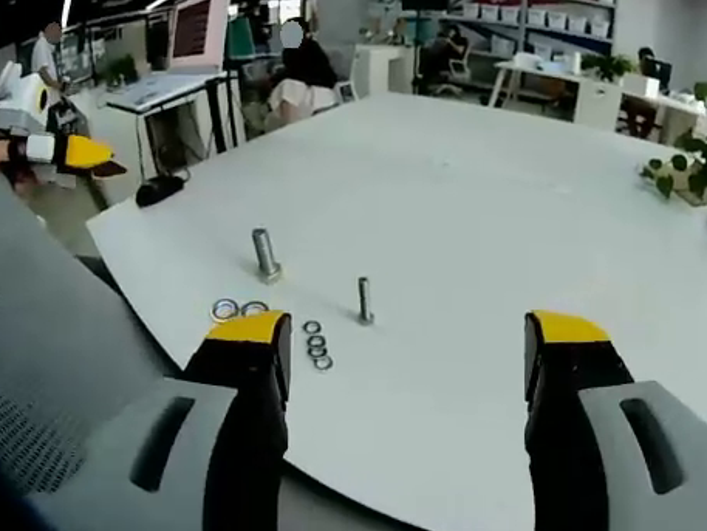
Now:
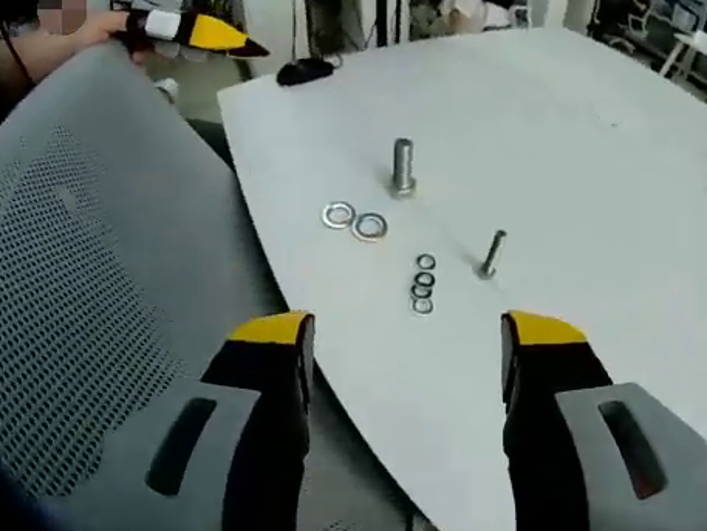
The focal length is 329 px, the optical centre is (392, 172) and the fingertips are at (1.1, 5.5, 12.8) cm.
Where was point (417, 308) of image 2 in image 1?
[319, 366]
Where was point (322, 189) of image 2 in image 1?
[202, 292]
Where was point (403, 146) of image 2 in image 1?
[259, 235]
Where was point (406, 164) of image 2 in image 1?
[267, 251]
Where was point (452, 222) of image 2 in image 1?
[322, 287]
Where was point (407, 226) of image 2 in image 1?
[285, 304]
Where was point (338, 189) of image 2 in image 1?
[215, 288]
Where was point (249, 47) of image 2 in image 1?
[110, 165]
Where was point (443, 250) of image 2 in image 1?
[322, 313]
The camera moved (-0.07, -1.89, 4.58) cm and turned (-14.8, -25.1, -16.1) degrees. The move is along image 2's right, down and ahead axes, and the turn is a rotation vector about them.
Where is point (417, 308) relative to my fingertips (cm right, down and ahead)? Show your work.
Match in image 1: (319, 366)
Lens distortion: too large to triangulate
Depth by eye ~ 26.7 cm
Right of the camera ~ 2.2 cm
Down from the camera ~ 11.8 cm
Offset = (right, down, depth) - fingertips = (2.2, 11.8, 26.7) - (1.1, 5.5, 12.8) = (1.1, 6.3, 13.9) cm
Between the fingers? no
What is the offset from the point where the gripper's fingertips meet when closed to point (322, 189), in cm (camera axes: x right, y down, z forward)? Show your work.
Match in image 1: (202, 292)
Lens distortion: too large to triangulate
Depth by eye ~ 37.6 cm
Right of the camera = (x - centre x) * depth / focal length = (322 - 392) * 37.6 / 329 = -8.0 cm
Down from the camera = (y - centre y) * depth / focal length = (189 - 172) * 37.6 / 329 = 1.9 cm
Offset = (right, down, depth) - fingertips = (-8.0, 1.9, 37.6) - (1.1, 5.5, 12.8) = (-9.1, -3.6, 24.8) cm
Between the fingers? no
